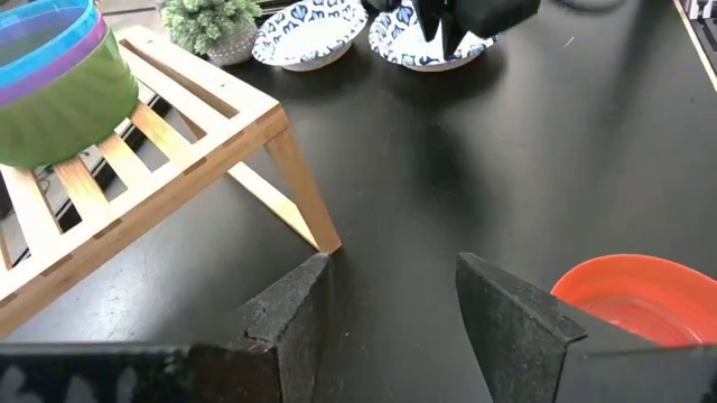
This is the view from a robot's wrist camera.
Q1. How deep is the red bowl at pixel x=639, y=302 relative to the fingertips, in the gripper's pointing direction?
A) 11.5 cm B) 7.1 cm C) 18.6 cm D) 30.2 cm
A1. A) 11.5 cm

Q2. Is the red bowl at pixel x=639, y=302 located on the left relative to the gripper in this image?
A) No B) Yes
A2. A) No

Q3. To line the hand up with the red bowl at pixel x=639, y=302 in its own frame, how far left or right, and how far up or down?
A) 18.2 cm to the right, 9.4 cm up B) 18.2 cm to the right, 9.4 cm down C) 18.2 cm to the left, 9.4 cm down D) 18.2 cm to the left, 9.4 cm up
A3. B) 18.2 cm to the right, 9.4 cm down

